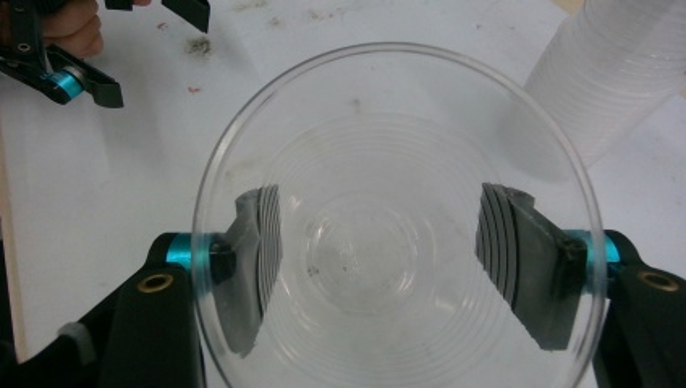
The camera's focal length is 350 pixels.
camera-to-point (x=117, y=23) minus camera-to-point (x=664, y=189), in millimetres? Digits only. 88
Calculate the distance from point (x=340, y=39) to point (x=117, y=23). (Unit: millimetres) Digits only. 218
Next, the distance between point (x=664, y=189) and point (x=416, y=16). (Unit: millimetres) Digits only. 251
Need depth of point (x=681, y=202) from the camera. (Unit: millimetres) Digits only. 245
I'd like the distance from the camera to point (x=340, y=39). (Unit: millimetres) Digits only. 327
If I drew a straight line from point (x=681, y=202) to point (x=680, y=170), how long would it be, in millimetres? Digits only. 29
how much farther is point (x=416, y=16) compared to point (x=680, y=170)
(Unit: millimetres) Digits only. 86
